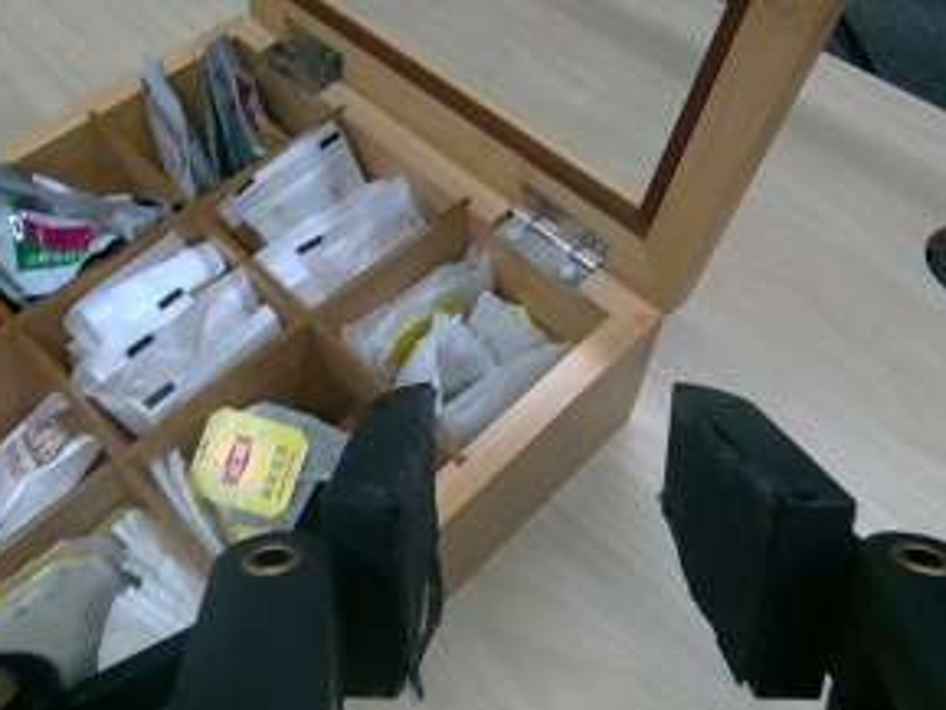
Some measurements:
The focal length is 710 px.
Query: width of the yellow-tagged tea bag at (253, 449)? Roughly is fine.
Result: 31 millimetres
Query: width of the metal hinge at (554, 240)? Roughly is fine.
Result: 21 millimetres
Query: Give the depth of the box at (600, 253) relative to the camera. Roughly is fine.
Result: 233 millimetres
